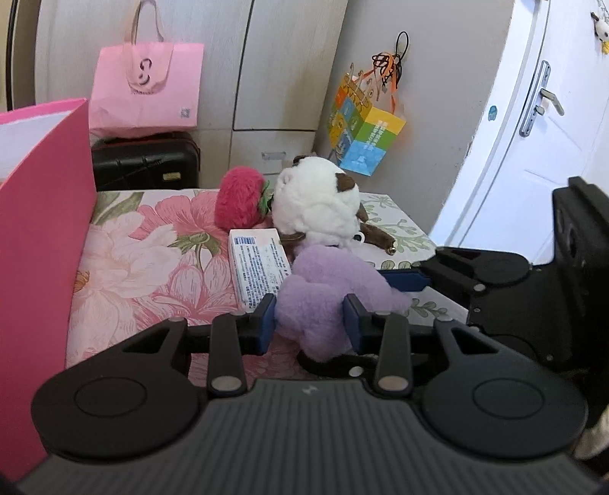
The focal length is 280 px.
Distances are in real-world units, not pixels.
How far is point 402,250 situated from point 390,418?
26.0 centimetres

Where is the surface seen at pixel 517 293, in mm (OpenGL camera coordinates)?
(124, -35, -132)

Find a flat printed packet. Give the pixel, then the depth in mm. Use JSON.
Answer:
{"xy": [259, 267], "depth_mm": 195}

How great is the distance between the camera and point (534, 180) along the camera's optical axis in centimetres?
67.0

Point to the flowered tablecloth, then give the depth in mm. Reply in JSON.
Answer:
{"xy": [145, 267], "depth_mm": 195}

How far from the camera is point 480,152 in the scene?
1.736ft

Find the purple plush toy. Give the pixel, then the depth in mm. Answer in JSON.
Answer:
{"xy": [324, 293], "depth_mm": 151}

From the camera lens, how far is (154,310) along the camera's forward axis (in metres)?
0.168

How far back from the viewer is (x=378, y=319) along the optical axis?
107 millimetres

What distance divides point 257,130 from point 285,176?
0.826 m

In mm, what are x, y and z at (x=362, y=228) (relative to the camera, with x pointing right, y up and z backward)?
(55, 6, -285)

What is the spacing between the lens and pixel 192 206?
268 mm

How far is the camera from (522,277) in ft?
0.456

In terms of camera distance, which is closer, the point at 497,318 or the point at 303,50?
the point at 497,318

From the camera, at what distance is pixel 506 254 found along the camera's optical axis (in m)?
0.167

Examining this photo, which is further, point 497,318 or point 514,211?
point 514,211

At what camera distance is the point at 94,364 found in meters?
0.054

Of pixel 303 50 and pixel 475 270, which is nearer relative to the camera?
pixel 475 270

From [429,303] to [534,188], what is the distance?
804 mm

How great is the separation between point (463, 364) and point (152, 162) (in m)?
0.752

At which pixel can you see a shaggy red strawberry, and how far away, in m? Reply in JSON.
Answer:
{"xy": [240, 204], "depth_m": 0.232}
